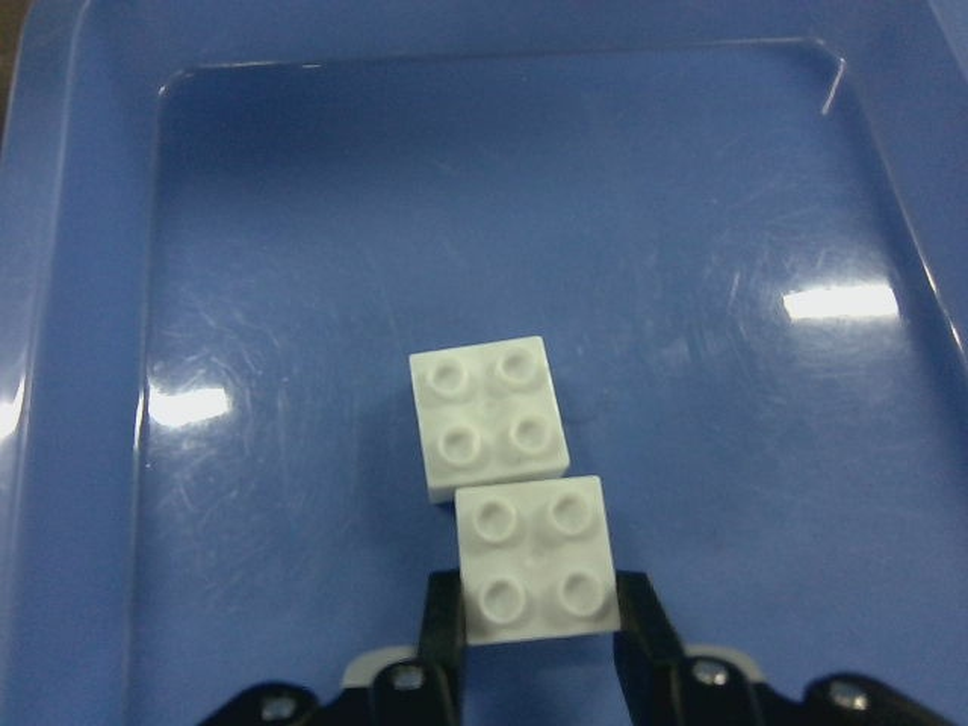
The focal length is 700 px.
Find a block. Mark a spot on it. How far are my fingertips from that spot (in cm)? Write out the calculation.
Where the fingertips would meet: pixel (540, 621), depth ≈ 16.0 cm
Block: pixel (536, 551), depth ≈ 14.4 cm
Ahead = object depth - fingertip depth = 14.4 - 16.0 = -1.6 cm
Right of the fingertips ≈ -0.2 cm
Down from the fingertips ≈ -2.0 cm
Distance = √(ahead² + right² + down²) = √((-1.6)² + (-0.2)² + (-2.0)²) = 2.6 cm
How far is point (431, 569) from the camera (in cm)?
16.2
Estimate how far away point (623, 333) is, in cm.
18.7
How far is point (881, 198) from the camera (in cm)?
20.8
